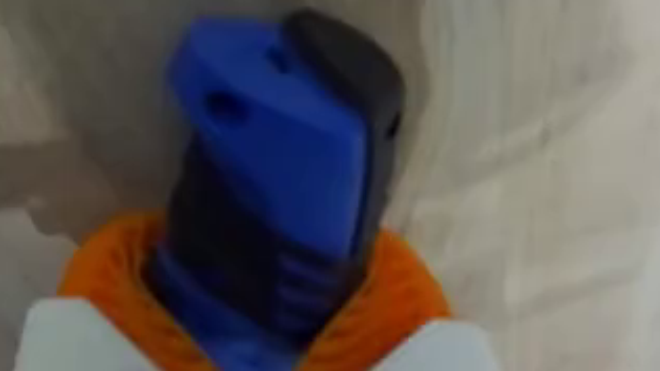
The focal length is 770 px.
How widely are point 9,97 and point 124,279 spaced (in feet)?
0.155

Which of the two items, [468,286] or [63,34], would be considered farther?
[468,286]

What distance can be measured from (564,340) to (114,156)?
184 millimetres

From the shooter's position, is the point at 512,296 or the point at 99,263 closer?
the point at 99,263

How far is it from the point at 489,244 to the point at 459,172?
3.5 cm

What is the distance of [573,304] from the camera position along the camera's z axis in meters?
0.265

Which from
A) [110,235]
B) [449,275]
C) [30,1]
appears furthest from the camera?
[449,275]

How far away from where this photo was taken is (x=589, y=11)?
0.175 meters

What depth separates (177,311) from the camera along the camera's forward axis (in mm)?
169

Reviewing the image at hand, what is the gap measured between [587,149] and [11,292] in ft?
0.501

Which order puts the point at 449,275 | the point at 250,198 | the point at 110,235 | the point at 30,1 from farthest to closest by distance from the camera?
the point at 449,275, the point at 110,235, the point at 250,198, the point at 30,1

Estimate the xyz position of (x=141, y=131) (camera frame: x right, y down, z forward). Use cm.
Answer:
(-4.1, -1.2, 16.2)

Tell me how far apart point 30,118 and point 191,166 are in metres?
0.035

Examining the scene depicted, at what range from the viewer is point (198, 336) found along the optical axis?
169mm

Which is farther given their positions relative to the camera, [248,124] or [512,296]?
[512,296]

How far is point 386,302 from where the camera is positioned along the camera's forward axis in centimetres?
17.1

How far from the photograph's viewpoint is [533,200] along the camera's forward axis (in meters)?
0.218

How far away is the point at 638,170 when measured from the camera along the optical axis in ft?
0.723

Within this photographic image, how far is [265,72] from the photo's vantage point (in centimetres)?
14.7

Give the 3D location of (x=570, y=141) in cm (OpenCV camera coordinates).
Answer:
(6.0, -1.1, 20.4)

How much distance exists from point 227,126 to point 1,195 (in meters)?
0.057

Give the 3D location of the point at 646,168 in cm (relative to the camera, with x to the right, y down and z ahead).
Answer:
(8.5, -0.4, 22.2)

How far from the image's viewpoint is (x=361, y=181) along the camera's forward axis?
156mm
